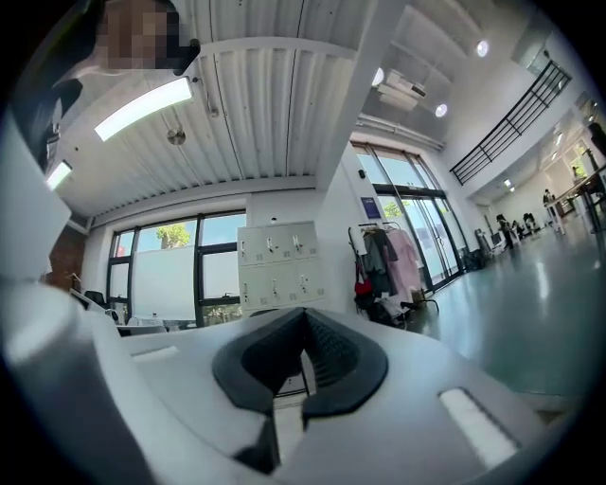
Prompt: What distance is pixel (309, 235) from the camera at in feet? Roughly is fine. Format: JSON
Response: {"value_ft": 5}

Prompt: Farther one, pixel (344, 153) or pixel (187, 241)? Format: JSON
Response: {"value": "pixel (344, 153)"}

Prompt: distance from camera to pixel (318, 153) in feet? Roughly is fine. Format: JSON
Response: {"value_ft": 6}

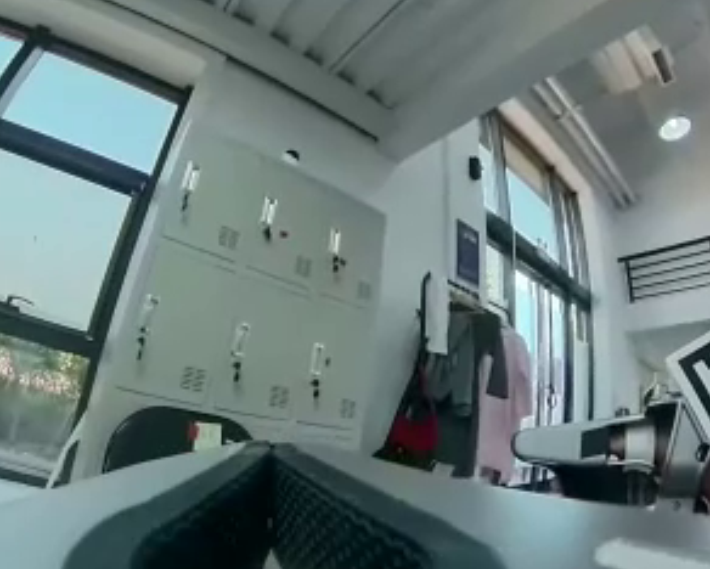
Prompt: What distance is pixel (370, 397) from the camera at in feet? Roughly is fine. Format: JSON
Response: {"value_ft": 6}

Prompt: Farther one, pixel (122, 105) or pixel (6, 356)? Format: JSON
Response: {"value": "pixel (122, 105)"}

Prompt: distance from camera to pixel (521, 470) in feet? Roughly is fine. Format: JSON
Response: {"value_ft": 12}

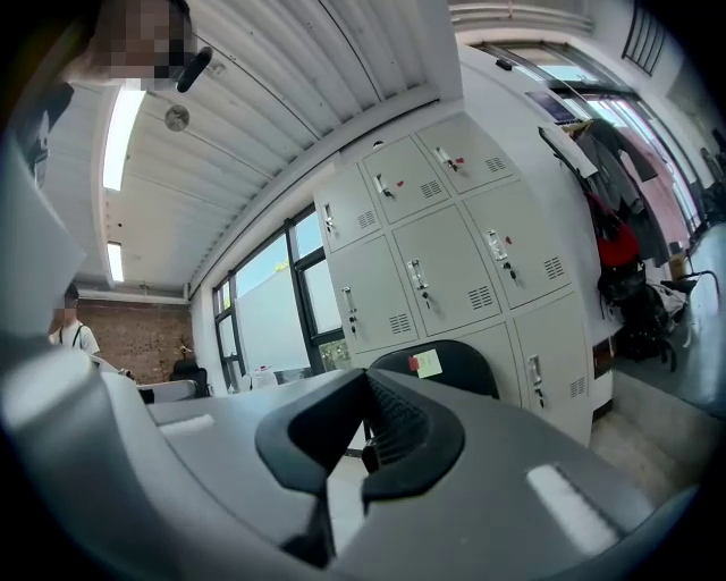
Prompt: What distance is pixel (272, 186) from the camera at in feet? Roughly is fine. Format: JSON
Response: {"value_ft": 5}

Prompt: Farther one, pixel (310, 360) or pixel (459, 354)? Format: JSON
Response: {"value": "pixel (310, 360)"}

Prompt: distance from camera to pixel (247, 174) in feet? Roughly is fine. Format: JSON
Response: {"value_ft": 5}

